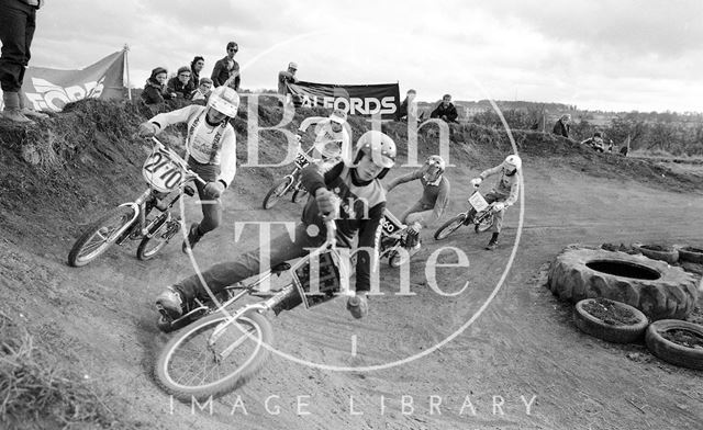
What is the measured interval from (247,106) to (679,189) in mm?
18161

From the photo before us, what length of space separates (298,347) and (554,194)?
14761mm

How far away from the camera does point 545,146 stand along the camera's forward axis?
75.6 feet

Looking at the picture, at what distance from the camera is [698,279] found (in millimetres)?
9805

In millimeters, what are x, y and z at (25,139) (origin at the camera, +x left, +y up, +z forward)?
(5242, 1211, 7941)

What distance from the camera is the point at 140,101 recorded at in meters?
13.1

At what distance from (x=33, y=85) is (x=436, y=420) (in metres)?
13.0

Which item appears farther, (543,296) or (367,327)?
(543,296)

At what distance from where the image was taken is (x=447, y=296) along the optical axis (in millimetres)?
9102

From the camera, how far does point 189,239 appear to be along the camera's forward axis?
7.74 metres

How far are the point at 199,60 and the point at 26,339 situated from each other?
524 inches

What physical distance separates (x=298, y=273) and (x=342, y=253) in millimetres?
479

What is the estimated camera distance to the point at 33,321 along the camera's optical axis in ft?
13.9

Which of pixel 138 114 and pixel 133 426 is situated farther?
pixel 138 114

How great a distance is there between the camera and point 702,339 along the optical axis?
7570 mm

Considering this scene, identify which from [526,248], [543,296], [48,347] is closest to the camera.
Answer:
[48,347]

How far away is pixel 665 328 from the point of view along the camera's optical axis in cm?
770

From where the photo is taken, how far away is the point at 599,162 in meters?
22.3

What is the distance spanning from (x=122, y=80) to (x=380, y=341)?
11074mm

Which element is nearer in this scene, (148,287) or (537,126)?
(148,287)

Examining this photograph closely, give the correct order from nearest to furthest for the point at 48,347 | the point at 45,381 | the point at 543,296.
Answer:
1. the point at 45,381
2. the point at 48,347
3. the point at 543,296

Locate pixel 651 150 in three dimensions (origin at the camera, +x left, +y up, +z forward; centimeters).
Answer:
(-2299, 492, 3775)

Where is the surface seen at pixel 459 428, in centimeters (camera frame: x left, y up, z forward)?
(-117, -231, 534)
